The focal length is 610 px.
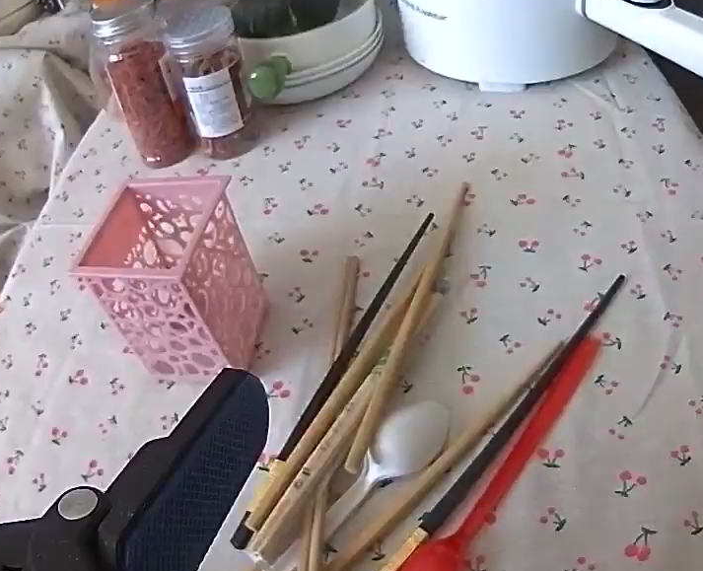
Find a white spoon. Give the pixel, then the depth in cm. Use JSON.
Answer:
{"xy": [409, 437], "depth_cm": 30.6}

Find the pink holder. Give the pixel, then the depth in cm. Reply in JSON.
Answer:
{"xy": [177, 279], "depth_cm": 28.4}

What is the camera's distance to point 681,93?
58.0cm

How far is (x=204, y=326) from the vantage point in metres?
0.32

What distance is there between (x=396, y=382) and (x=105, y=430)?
18.8 centimetres

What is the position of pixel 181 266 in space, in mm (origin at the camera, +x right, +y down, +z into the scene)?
(-83, -7, 287)

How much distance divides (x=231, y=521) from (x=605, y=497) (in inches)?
7.42

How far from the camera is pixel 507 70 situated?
0.48 m

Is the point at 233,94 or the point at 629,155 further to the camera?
the point at 233,94

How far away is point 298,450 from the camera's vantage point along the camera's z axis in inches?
11.91

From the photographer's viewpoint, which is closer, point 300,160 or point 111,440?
point 111,440

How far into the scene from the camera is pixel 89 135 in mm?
597

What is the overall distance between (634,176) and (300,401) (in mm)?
285

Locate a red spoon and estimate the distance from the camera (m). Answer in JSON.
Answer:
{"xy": [468, 531], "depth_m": 0.271}

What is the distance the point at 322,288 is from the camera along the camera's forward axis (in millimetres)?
399

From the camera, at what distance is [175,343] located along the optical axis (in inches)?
13.24

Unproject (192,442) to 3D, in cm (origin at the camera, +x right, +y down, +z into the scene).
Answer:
(-2.7, 2.6, 9.5)

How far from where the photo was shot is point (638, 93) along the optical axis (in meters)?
0.47

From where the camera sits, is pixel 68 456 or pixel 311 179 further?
pixel 311 179

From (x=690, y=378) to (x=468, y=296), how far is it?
0.466ft
